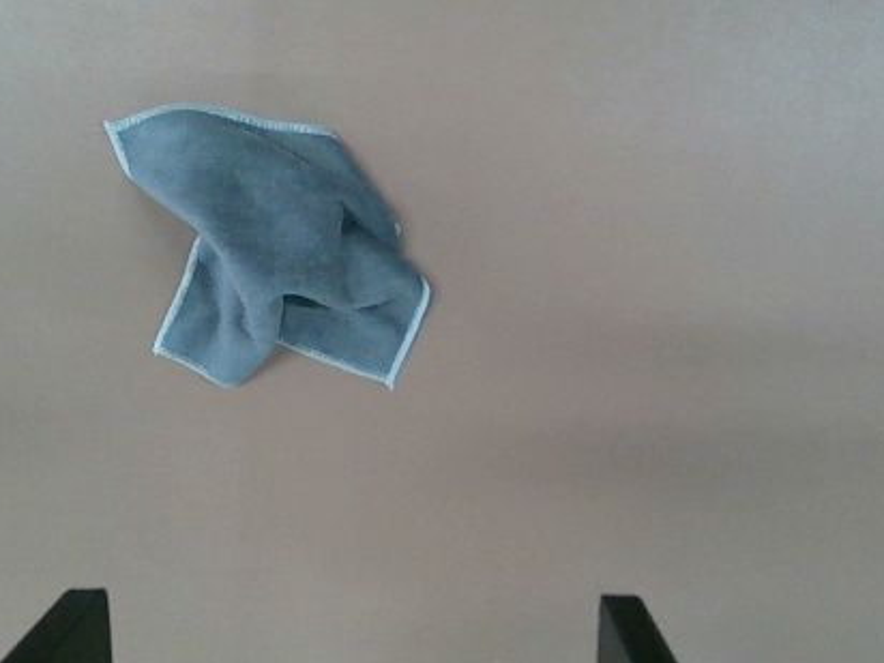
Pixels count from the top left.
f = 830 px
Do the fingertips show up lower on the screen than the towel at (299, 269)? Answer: Yes.
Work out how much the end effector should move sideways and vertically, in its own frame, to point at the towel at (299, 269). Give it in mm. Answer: 59 millimeters to the left and 44 millimeters up.
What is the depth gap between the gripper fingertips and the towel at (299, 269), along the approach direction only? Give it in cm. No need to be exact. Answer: 36 centimeters.
